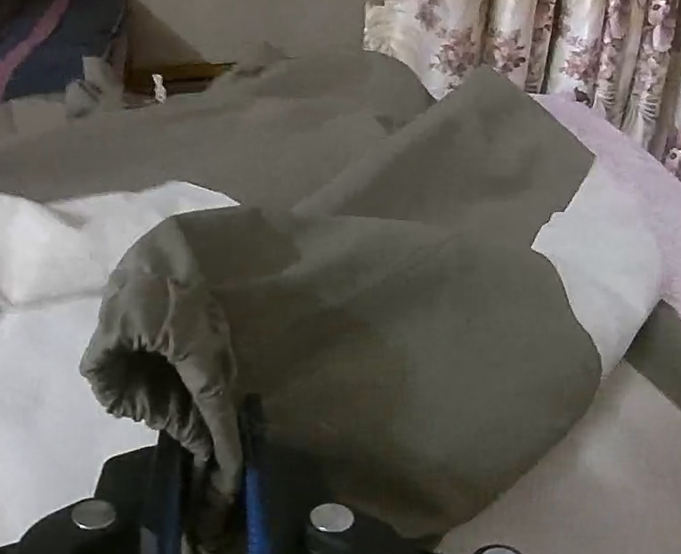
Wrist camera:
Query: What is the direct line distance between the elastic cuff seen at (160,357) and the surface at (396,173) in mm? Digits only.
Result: 196
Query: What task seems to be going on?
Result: A gripper seems to be handling a gray-green garment or cover, holding it near its gathered edge.
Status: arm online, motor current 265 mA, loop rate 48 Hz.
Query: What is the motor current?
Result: The motor current is 265 mA.
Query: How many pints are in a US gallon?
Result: There are 8 pints in a US gallon.
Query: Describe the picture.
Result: A black and blue gripper holds the gathered end of a gray-green fabric item lying on a bed-like surface with white and pink cloth, with floral curtains behind.
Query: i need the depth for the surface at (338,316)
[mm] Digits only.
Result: 158
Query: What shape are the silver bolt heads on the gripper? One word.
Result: Round
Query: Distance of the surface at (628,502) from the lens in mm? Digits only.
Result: 210
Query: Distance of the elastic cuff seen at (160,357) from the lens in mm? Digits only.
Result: 102
